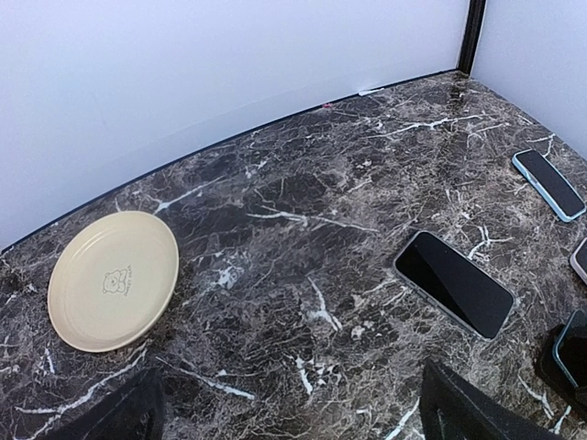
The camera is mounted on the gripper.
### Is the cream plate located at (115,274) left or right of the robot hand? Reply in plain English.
Measured against the claw, the cream plate lies left.

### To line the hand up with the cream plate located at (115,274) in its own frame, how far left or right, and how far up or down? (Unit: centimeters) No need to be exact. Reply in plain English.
To center the cream plate located at (115,274) on the tool axis, the gripper moves 23 centimeters to the left and 12 centimeters down.

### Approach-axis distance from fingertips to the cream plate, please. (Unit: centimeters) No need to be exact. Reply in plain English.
Measured along the approach axis, the fingertips are short of the cream plate by 24 centimeters.

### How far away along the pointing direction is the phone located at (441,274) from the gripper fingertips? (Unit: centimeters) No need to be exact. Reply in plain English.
Projected onto the approach axis, the distance from the fingertips to the phone located at (441,274) comes to 21 centimeters.

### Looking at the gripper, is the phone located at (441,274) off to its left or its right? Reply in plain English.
Relative to my fingers, the phone located at (441,274) is on my right.

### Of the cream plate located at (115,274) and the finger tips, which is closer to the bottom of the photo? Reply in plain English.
The finger tips are nearer the bottom of the photo than the cream plate located at (115,274).

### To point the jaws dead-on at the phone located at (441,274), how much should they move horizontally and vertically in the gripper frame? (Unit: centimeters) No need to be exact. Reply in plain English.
In the gripper frame, pointing the fingers straight at the phone located at (441,274) calls for a shift of 17 centimeters to the right and 10 centimeters down.

